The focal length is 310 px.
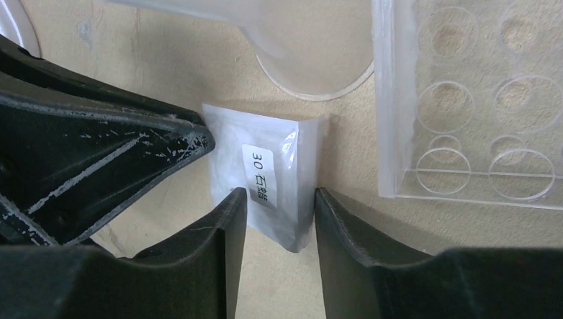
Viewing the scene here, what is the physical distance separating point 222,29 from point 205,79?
0.028 metres

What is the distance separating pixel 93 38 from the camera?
7.98 inches

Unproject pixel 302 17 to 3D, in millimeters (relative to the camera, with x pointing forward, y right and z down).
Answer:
(132, 9, -60)

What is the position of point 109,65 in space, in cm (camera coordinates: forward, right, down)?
(20.3, -11.2, -6.1)

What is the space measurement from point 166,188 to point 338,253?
6.35 inches

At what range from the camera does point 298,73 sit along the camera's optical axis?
0.140 m

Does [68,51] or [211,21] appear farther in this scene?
[68,51]

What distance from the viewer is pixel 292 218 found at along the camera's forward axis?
13.7 centimetres

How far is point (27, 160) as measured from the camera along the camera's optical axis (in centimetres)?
11.4

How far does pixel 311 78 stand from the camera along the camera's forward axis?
0.138m

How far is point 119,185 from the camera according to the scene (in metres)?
0.137

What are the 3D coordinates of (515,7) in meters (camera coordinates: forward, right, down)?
(0.097, 0.074, -0.048)

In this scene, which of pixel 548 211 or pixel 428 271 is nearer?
pixel 428 271

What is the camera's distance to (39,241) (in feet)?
0.389

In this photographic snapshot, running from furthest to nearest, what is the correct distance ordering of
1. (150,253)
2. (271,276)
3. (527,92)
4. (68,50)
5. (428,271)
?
(68,50)
(271,276)
(527,92)
(150,253)
(428,271)

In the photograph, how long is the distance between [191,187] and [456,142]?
0.149 meters

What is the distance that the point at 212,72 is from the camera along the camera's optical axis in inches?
6.44

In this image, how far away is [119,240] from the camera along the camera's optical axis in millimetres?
258

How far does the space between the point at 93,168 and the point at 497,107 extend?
0.506 feet

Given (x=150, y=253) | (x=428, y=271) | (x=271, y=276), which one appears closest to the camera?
(x=428, y=271)

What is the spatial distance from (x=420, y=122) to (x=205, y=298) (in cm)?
9.9

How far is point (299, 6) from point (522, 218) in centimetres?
12.0

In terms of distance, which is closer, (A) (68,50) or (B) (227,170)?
(B) (227,170)
